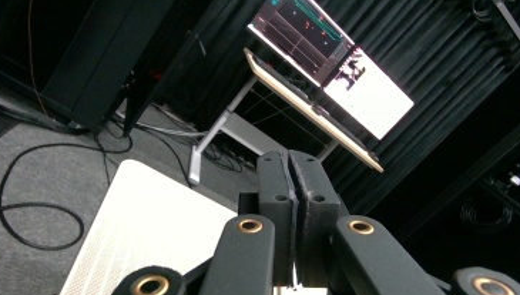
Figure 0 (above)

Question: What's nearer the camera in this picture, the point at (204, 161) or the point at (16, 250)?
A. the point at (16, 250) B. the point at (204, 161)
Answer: A

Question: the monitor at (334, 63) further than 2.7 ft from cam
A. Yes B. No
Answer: A

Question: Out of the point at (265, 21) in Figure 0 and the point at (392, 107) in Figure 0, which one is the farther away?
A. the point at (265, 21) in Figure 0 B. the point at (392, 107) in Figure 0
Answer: B

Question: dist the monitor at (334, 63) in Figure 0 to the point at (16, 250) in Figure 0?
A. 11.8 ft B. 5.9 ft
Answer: B

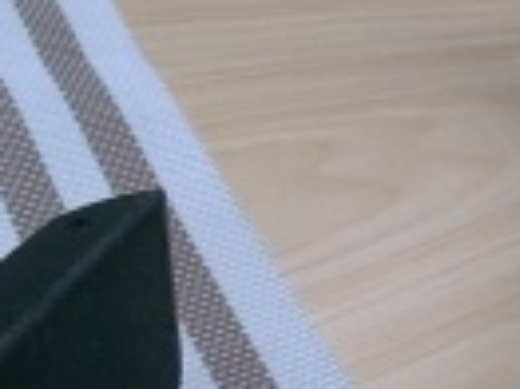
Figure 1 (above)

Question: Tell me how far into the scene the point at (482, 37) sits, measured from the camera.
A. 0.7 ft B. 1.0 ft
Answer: B

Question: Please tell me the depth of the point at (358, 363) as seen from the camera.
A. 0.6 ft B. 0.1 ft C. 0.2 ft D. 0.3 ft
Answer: A

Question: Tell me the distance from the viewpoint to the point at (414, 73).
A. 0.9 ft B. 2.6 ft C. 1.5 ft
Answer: A

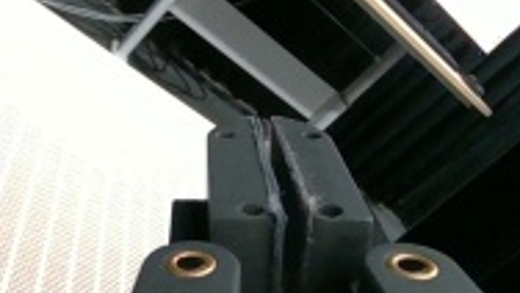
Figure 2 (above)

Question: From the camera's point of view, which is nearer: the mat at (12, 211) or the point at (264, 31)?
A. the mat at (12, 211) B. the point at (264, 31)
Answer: A

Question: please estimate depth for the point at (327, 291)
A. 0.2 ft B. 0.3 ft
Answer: B

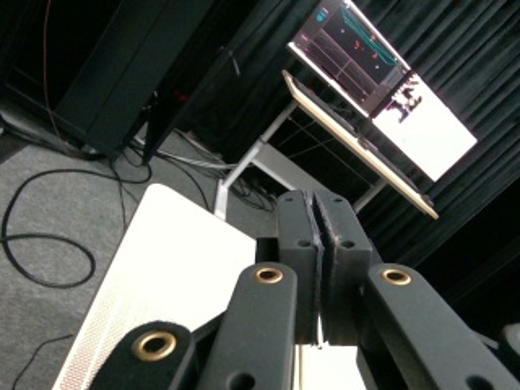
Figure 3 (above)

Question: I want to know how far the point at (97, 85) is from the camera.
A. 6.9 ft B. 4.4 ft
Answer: B

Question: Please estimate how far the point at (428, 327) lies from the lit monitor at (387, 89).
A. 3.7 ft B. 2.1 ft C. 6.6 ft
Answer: C

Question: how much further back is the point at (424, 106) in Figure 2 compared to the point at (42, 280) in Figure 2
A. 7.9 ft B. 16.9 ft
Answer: A

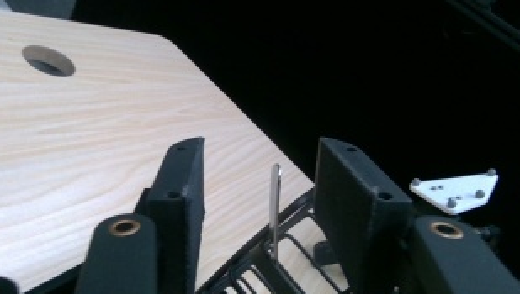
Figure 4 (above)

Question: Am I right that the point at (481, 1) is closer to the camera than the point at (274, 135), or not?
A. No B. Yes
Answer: B

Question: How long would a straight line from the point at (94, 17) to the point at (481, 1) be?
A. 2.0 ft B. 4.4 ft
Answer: B

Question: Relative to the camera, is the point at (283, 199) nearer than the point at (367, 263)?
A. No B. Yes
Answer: A

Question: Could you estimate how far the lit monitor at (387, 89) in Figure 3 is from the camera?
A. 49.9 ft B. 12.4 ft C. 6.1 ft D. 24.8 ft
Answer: C

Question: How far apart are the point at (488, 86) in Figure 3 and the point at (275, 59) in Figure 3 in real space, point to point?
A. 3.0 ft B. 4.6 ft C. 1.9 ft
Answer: B

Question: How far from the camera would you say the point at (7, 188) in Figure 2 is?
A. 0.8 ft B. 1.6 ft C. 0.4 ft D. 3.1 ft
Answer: A

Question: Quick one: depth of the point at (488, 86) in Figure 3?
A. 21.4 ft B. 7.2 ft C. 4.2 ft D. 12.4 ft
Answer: B

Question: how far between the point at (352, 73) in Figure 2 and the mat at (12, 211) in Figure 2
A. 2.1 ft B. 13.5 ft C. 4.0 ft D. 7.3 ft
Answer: D

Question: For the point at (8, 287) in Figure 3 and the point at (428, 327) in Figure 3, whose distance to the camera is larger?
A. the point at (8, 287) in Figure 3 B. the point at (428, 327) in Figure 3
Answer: A

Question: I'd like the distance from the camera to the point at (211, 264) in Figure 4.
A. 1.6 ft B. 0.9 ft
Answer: B

